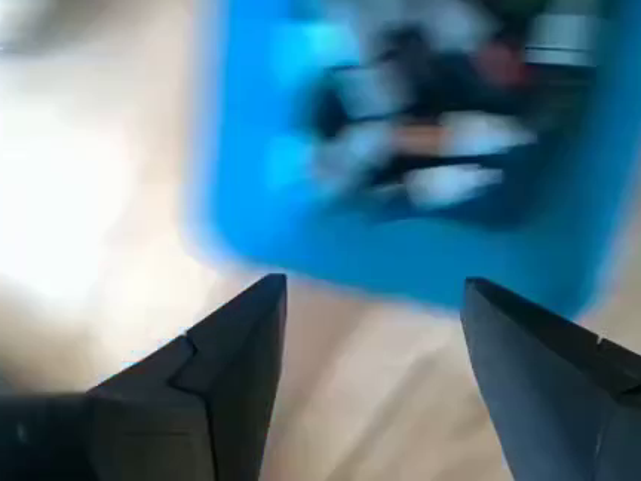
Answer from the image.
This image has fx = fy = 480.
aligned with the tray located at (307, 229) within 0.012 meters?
No
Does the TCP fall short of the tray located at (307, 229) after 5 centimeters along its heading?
Yes
